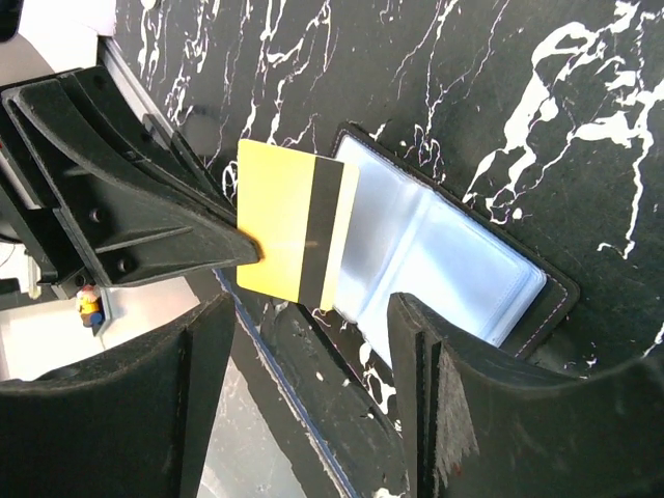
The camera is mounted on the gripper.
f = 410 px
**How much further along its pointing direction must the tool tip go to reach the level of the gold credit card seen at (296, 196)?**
0.054 meters

